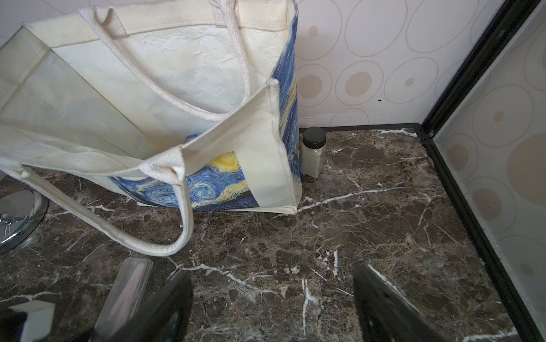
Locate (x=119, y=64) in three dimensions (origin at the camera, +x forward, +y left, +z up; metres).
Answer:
(0.288, 0.231, 0.148)

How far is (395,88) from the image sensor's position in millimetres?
445

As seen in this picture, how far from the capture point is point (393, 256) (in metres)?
0.326

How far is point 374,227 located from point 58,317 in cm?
57.4

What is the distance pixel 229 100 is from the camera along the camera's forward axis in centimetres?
35.5

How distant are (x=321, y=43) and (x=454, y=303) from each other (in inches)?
18.38

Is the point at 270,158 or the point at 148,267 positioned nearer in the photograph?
the point at 270,158

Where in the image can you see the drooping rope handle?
(186, 213)

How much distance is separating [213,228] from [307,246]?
0.186 meters

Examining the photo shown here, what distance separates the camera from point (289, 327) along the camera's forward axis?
0.286 metres

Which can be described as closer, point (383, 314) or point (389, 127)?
point (383, 314)

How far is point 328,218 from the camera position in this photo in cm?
37.3

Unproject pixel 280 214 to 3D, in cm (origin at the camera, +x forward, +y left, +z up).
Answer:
(38.8, -1.7, -8.4)

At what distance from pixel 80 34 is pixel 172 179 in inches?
10.82

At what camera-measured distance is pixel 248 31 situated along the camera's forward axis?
0.788ft

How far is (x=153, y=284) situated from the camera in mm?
336

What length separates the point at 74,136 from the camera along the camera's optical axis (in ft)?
0.942

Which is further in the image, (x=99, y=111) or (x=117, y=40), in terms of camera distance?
(x=99, y=111)
